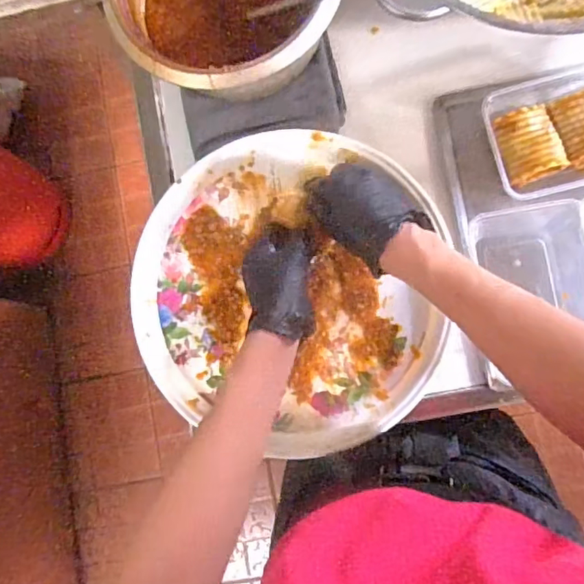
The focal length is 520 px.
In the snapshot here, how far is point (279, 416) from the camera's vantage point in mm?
570

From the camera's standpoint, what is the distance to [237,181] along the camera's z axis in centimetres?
60.0

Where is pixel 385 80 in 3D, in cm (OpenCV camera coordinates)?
(10.8, -24.5, 59.4)

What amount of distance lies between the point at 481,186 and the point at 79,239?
1303mm

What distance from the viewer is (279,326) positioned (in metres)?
0.464

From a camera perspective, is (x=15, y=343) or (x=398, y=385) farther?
(x=15, y=343)

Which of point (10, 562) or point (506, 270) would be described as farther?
point (10, 562)

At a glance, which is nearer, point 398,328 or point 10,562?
point 398,328

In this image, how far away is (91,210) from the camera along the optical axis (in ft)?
5.228

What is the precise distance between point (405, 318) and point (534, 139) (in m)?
0.230

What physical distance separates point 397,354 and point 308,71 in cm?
33.3

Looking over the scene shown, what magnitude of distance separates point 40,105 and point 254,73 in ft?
4.443

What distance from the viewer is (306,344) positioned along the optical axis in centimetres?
57.6

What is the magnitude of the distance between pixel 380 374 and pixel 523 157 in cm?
27.4

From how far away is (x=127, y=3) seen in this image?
0.522 metres

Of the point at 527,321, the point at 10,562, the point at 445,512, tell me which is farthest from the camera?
the point at 10,562

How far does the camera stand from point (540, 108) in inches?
21.38

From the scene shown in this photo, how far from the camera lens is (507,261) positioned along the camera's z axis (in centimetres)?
56.1

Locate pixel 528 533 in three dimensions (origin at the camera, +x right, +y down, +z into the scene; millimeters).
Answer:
(147, 151, 321)

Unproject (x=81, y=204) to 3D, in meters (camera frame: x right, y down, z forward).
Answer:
(-0.649, -0.270, 1.586)

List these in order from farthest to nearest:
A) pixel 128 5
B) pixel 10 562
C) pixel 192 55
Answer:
pixel 10 562 > pixel 192 55 > pixel 128 5

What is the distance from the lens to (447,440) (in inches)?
20.66

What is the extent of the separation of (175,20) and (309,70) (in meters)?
0.156
